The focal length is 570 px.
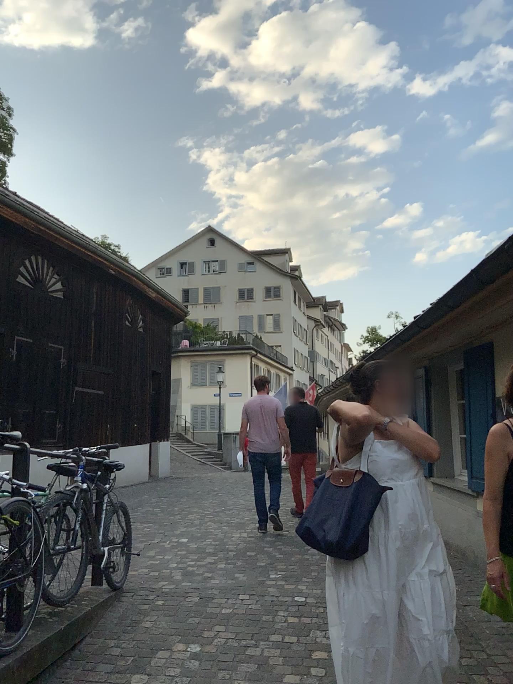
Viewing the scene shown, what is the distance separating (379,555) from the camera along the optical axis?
227 centimetres

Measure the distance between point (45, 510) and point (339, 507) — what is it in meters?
1.92

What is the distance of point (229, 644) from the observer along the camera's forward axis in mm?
3518

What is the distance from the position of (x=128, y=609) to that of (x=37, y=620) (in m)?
1.00

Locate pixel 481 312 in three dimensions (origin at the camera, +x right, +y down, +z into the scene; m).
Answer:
(1.79, -0.22, 4.57)

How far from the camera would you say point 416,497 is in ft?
7.83

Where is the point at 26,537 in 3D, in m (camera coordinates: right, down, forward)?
(-1.21, 1.03, 2.98)

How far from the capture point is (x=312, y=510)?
241 cm

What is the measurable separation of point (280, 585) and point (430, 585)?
8.12ft

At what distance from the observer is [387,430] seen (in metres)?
2.40

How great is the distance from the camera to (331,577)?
2324mm

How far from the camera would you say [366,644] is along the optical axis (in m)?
2.23

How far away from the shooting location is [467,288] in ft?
13.8

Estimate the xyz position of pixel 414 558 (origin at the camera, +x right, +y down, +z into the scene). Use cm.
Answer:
(64, 89, 233)

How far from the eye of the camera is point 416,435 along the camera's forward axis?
2.42 metres
